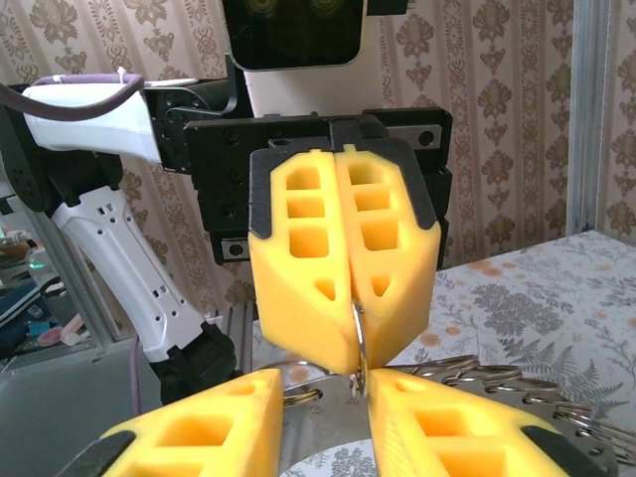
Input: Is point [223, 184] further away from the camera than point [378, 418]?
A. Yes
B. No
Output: A
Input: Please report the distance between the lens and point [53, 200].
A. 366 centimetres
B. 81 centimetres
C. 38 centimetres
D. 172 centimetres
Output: C
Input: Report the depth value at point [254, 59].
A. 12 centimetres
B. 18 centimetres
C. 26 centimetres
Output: A
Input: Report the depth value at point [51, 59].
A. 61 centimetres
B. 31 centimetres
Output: A
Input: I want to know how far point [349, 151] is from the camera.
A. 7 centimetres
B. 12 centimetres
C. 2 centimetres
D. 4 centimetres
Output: B
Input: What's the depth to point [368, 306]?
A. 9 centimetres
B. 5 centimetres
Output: A
